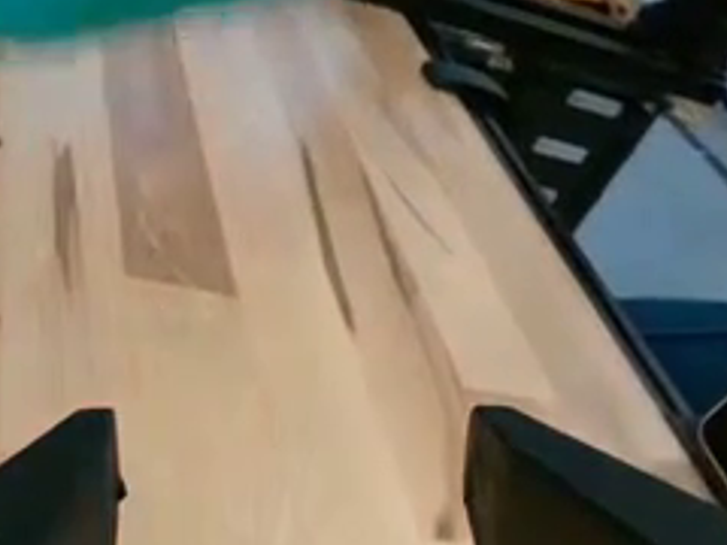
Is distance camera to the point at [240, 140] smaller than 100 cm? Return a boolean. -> true
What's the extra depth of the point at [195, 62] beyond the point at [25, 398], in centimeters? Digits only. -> 25.5
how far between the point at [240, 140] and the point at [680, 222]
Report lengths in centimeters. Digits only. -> 282.1
